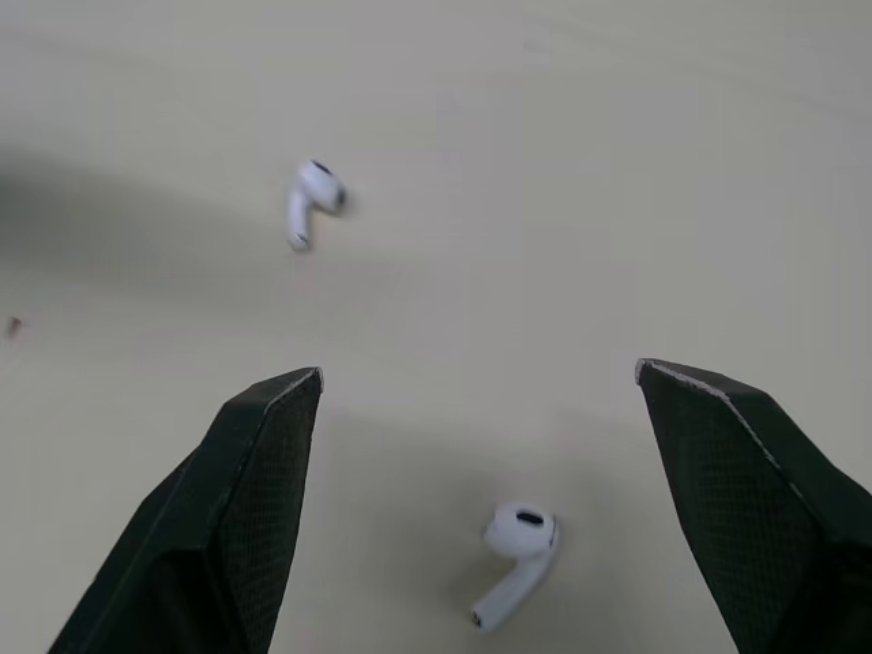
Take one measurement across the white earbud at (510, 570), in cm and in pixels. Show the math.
True size ≈ 2.9 cm
Edges: (491, 629), (531, 508)
Size in the image = sqrt((531 - 491)^2 + (629 - 508)^2) = 127 px
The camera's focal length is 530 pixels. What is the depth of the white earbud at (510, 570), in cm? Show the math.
Depth = focal length * true size / size in the image = 530 * 2.9 / 127 = 12.1 cm
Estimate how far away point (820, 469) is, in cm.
6.3
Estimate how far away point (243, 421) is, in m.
0.072
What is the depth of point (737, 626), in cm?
7.1
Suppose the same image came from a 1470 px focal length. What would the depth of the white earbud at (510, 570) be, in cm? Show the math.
Depth = focal length * true size / size in the image = 1470 * 2.9 / 127 = 33.6 cm
